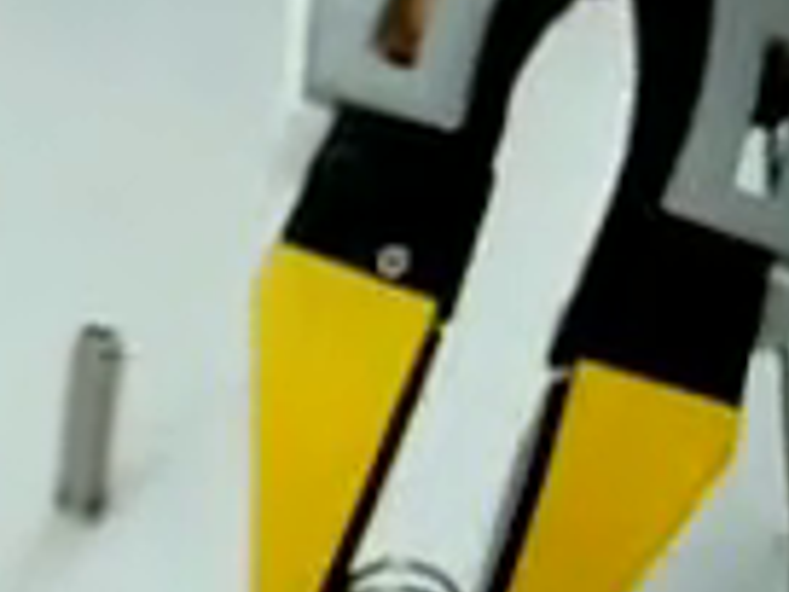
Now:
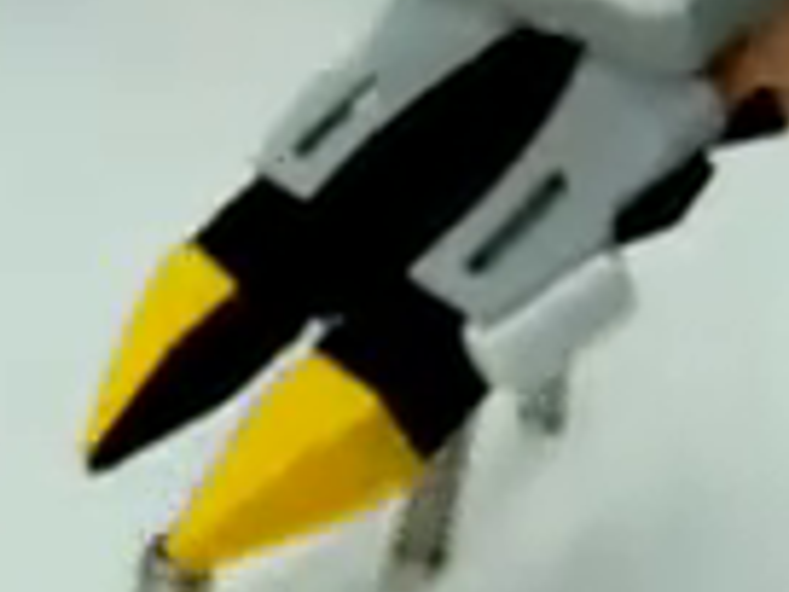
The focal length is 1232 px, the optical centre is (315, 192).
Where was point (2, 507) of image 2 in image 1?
out of view
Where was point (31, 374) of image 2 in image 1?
out of view
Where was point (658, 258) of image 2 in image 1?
hidden
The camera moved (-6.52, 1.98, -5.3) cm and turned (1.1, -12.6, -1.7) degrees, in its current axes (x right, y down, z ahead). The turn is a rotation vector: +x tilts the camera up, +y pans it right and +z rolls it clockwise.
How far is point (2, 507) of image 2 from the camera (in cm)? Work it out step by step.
Match in image 1: out of view, so can't triangulate
Depth ≈ 32.6 cm
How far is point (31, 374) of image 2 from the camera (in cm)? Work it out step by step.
Match in image 1: out of view, so can't triangulate
Depth ≈ 39.7 cm
